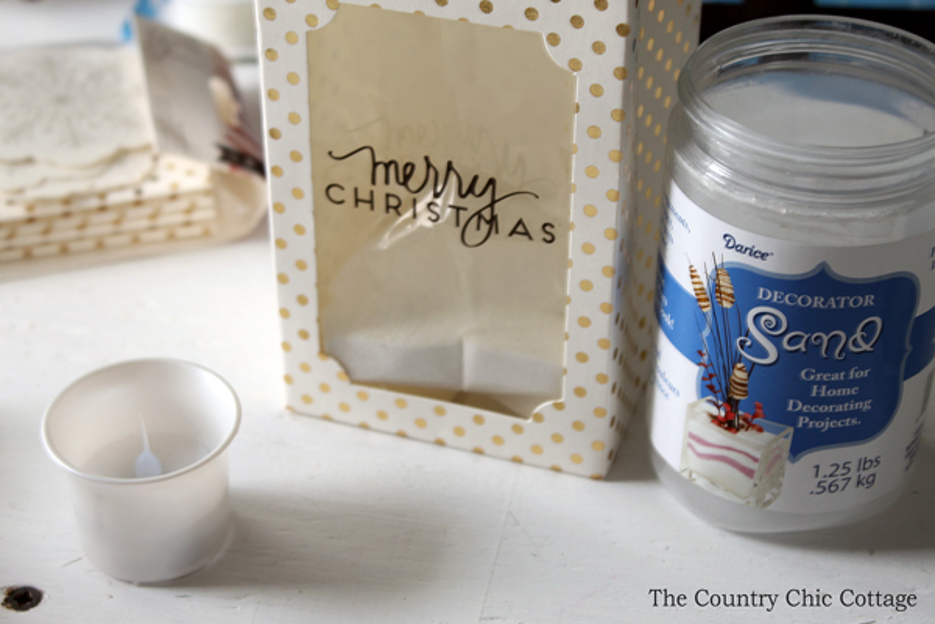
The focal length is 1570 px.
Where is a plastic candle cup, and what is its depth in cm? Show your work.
Position in the image: (133, 442)
Edge pixels: (134, 361), (161, 581)
Size in pixels = √((161 − 134)² + (581 − 361)²) = 222 px
Actual size ≈ 5.5 cm
Depth = focal length × actual size ÷ size in pixels = 1570 × 5.5 ÷ 222 = 38.9 cm
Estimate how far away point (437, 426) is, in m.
0.43
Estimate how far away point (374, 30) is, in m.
0.38
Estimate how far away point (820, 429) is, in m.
0.38
